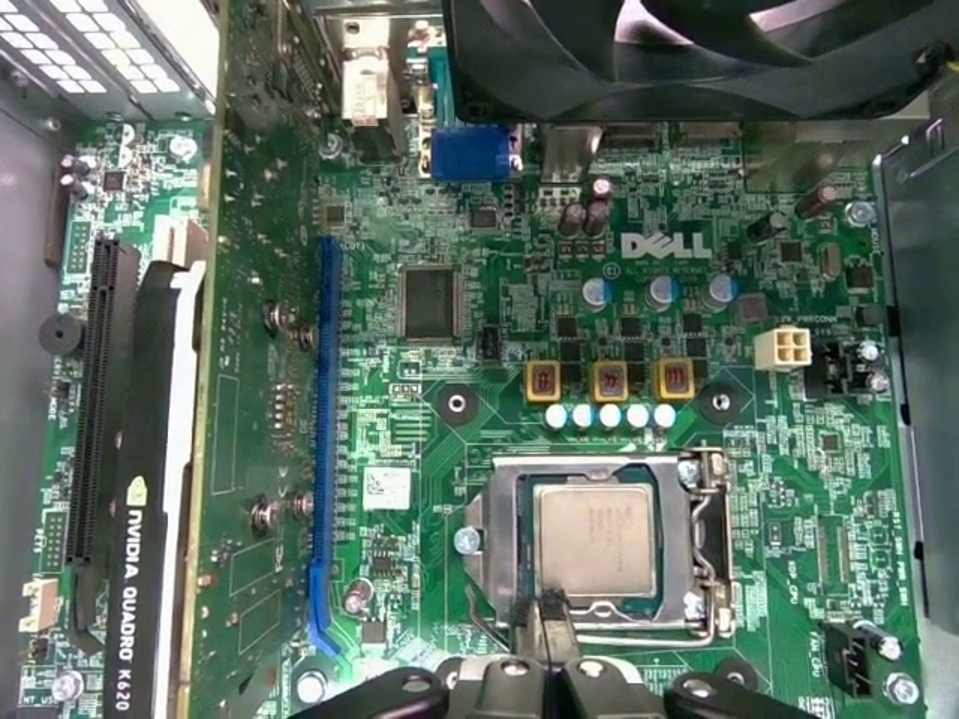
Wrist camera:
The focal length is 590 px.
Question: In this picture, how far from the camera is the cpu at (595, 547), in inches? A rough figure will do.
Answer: 6 inches

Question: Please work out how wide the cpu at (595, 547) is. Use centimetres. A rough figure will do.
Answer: 3 centimetres

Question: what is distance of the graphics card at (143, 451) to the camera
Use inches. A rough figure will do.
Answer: 4 inches

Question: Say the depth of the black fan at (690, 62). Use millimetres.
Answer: 118 millimetres

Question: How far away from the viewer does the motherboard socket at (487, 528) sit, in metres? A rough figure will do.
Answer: 0.16 metres

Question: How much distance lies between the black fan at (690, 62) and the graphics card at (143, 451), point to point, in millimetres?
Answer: 126 millimetres

